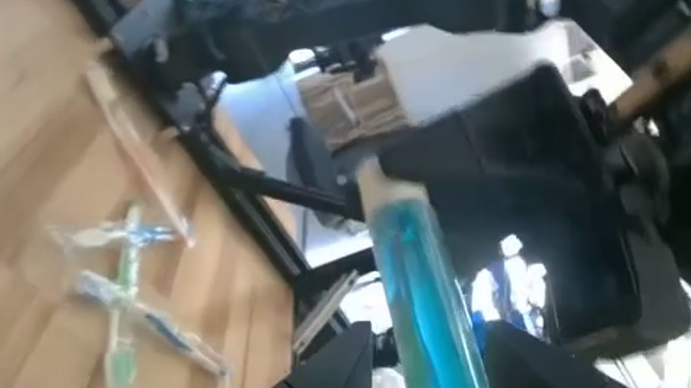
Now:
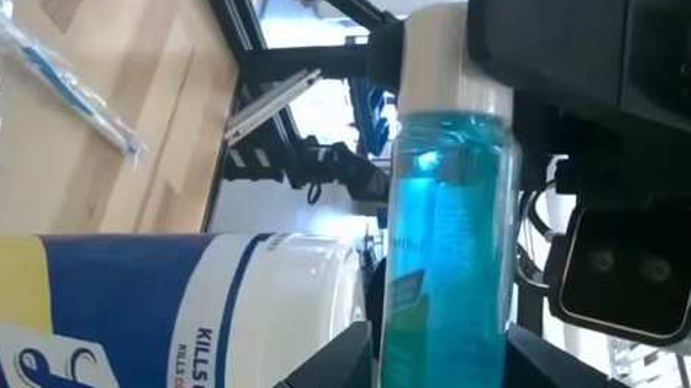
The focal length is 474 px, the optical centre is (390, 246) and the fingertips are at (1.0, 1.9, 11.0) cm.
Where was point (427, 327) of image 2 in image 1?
[422, 343]
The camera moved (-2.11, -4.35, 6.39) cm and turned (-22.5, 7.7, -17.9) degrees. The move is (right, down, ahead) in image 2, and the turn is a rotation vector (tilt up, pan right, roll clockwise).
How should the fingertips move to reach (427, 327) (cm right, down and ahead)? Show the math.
Match in image 1: (422, 343)
Lens distortion: small
With the camera's turn undone = (422, 343) rotated by (22.5, -7.7, 17.9) degrees = (356, 152)
Parallax in y = 152 - 327 = -175 px
Pixels from centre = 152 - 246 = -94 px
Depth = (focal length · move down - pixels from centre · move ahead) / parallax = (474 · (-4.35) - (-94) · 6.39) / (-175) = (-2061.9 - (-600.66)) / (-175) = -1461.24 / (-175) = 8.3 cm
Right of the camera = (x - centre x) · depth / focal length = (427 - 390) · 8.3 / 474 = 0.6 cm
Down from the camera = (y - centre y) · depth / focal length = (327 - 246) · 8.3 / 474 = 1.4 cm
From the fingertips = (right, down, depth) - fingertips = (0.6, 1.4, 8.3) - (1.0, 1.9, 11.0) = (-0.4, -0.5, -2.7) cm
Would the fingertips close on that exact spot? maybe
